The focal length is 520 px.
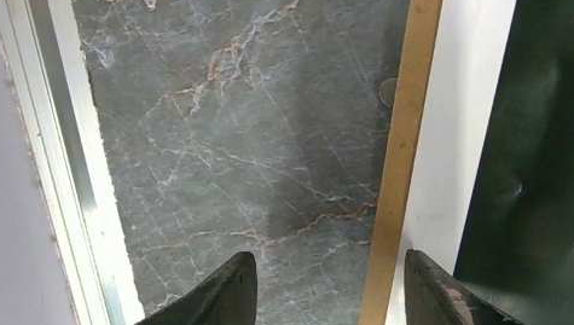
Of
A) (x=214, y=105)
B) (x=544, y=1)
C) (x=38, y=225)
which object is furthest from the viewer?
(x=38, y=225)

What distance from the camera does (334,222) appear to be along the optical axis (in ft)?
0.52

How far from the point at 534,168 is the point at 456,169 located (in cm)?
2.0

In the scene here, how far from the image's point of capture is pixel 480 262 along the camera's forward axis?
142mm

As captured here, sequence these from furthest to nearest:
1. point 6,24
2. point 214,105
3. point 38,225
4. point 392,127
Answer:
1. point 38,225
2. point 6,24
3. point 214,105
4. point 392,127

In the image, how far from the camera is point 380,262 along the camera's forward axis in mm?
154

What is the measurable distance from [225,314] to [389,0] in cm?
8.7

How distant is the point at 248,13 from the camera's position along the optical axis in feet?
0.49

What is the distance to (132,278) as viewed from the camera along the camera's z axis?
0.638 ft

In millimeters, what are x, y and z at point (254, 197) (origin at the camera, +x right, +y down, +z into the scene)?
(-10, 11, 165)

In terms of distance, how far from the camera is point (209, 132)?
164 millimetres

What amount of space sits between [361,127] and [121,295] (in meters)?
0.12

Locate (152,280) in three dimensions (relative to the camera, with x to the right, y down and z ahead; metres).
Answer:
(-0.048, 0.043, 0.190)

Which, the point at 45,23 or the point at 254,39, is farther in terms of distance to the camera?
the point at 45,23

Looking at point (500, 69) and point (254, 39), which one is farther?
point (254, 39)

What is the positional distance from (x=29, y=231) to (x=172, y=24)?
0.15 m

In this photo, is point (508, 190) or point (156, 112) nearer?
point (508, 190)

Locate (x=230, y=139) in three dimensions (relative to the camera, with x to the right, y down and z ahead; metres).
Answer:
(-0.017, -0.007, 0.162)

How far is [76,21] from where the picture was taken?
171mm

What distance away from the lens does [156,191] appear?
0.584 feet

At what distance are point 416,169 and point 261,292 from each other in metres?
0.07

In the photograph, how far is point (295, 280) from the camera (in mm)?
168

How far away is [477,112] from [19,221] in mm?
219
